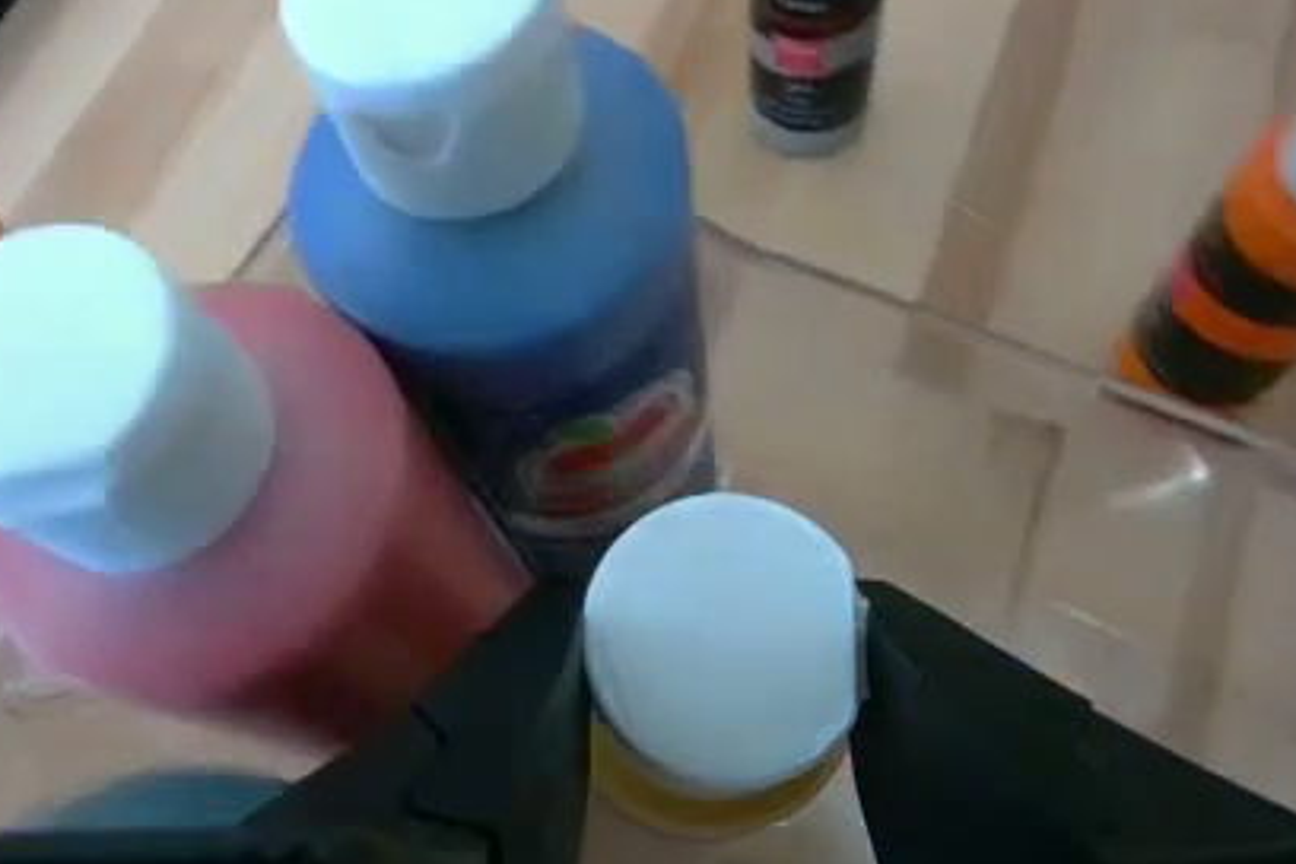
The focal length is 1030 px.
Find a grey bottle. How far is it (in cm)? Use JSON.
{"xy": [821, 93], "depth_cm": 26.5}
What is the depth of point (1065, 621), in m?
0.231
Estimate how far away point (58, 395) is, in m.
0.083
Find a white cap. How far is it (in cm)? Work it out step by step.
Location: (74, 411)
Edge pixels: (13, 531), (151, 255)
Apparent size = √((151 - 13)² + (531 - 255)²) = 309 px
Real size ≈ 2.7 cm
Distance from the camera = focal length × real size / apparent size = 1030 × 2.7 / 309 = 9.0 cm
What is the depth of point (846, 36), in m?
0.248
